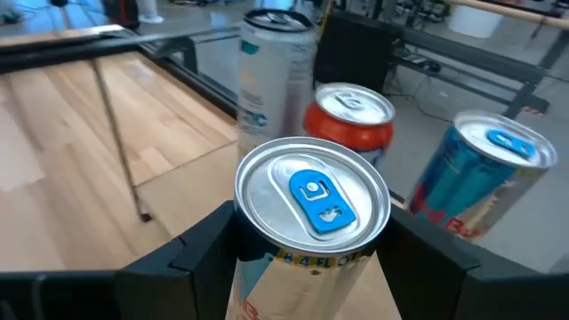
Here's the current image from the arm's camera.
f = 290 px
Give me the range from the camera to the slim blue-and-silver can located at x=306, y=226.
Answer: 8.6 cm
Camera distance of point x=176, y=200?
Answer: 27.1 cm
Give me the depth of point x=517, y=259.
Answer: 139.0 cm
Okay, point x=376, y=66 versus point x=138, y=172: which one's closer to the camera?
Answer: point x=138, y=172
please estimate depth for point x=289, y=28
Answer: 20.3 cm
Give me the range from the camera to point x=482, y=76.
Answer: 251.8 cm
If I'm looking through this camera, how far away is point x=212, y=76?
Answer: 246.9 cm
